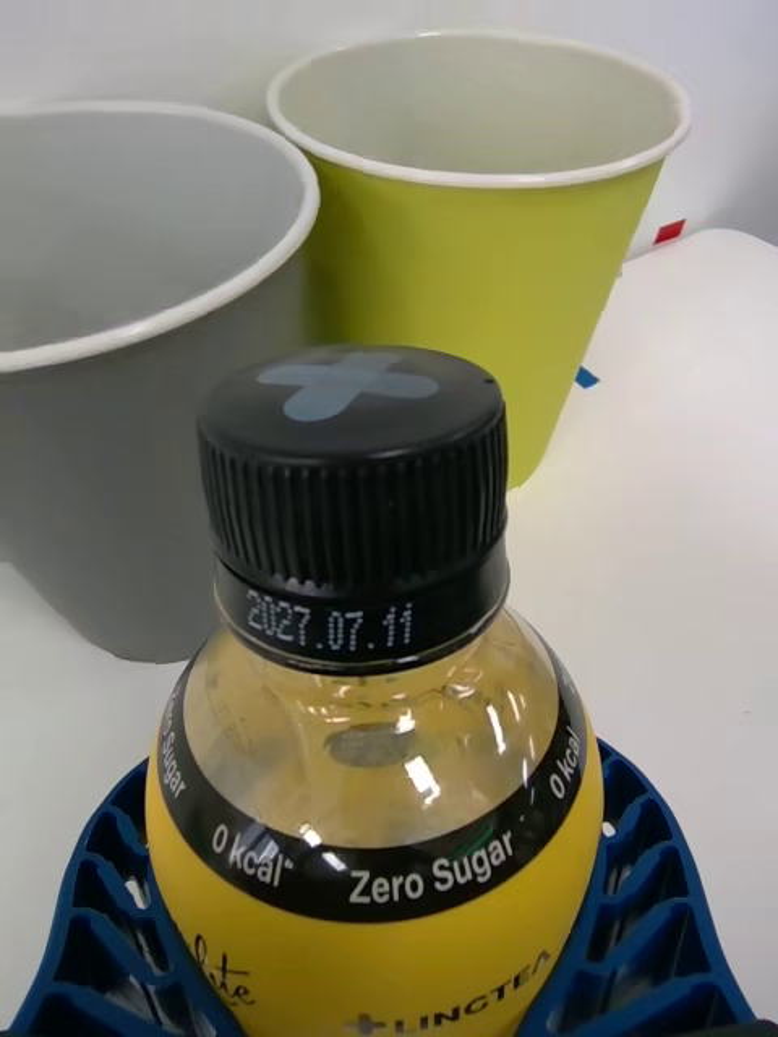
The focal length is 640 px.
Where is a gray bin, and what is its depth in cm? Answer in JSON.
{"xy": [125, 268], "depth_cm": 34.7}
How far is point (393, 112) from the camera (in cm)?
38.7
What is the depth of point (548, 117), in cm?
38.4
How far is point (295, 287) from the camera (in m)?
0.24
